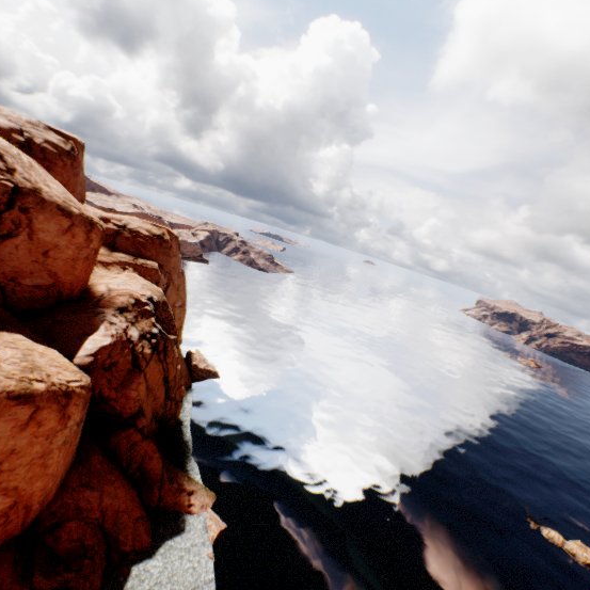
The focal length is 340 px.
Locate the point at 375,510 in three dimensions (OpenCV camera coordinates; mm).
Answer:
(8594, 23574, 37325)

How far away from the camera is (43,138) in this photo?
30.8 m

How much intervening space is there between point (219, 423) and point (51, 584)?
2507 centimetres

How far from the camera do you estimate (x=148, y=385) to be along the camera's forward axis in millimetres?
30272

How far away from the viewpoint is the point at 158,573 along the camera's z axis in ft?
75.8

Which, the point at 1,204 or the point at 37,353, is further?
the point at 1,204

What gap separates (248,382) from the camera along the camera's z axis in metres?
54.6

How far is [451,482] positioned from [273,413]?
2554 cm

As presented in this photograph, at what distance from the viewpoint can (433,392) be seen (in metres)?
76.1

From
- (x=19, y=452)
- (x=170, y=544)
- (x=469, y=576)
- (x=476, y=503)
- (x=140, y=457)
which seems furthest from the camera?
(x=476, y=503)

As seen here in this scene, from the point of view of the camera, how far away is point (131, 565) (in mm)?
22427

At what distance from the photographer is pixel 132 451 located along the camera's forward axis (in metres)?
27.6

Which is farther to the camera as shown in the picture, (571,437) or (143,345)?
(571,437)

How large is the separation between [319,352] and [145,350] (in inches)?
2033

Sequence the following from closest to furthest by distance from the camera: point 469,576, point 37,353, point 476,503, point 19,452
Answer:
point 19,452 → point 37,353 → point 469,576 → point 476,503

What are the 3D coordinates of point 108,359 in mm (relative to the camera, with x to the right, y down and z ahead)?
(-14519, 5020, 25602)

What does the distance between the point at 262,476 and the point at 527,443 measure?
184ft

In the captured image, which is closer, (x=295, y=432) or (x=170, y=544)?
(x=170, y=544)

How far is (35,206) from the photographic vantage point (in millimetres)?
24889

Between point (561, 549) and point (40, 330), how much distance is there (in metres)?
59.7

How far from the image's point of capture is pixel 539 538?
137 feet

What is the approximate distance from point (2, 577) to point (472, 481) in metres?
52.0

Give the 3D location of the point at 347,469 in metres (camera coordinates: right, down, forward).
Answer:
(6.31, 21.68, 42.15)
